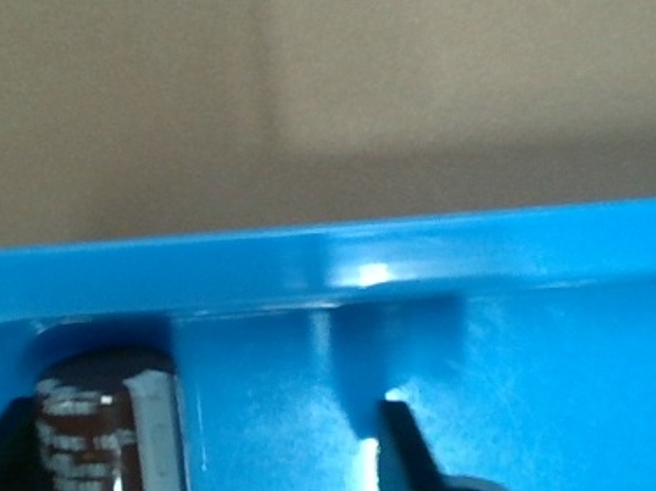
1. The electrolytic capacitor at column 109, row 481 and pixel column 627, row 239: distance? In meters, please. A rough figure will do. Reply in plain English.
A straight line from the electrolytic capacitor at column 109, row 481 to pixel column 627, row 239 would be 0.10 m long.
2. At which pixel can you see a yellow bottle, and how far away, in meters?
I don't see a yellow bottle.
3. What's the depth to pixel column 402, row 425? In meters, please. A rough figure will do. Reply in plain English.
The z-distance from the camera to pixel column 402, row 425 is 0.15 m.
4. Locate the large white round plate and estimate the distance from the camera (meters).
This photo doesn't show any large white round plate.
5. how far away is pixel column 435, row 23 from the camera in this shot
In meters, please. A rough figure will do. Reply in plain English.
Measured from the camera, pixel column 435, row 23 is 0.15 m away.
